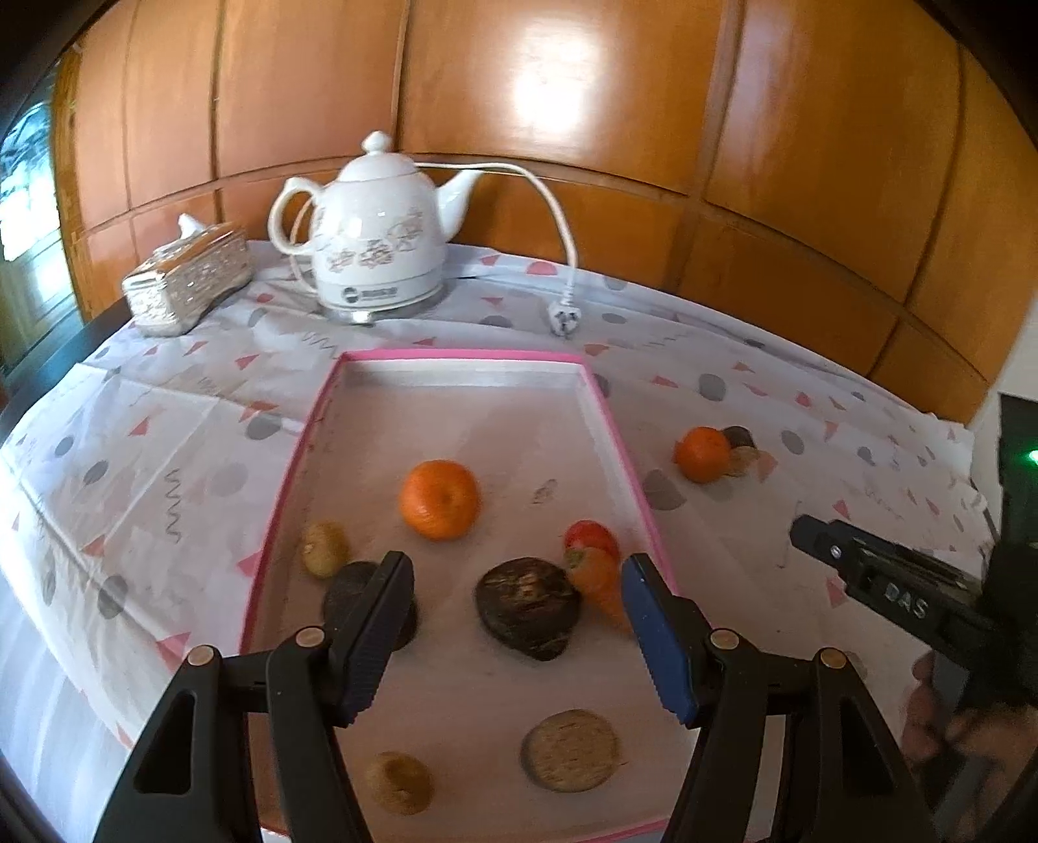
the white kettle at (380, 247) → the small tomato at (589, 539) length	12 inches
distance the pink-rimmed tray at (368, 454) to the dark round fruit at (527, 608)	6 inches
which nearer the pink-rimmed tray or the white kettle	the pink-rimmed tray
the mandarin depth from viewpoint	7 inches
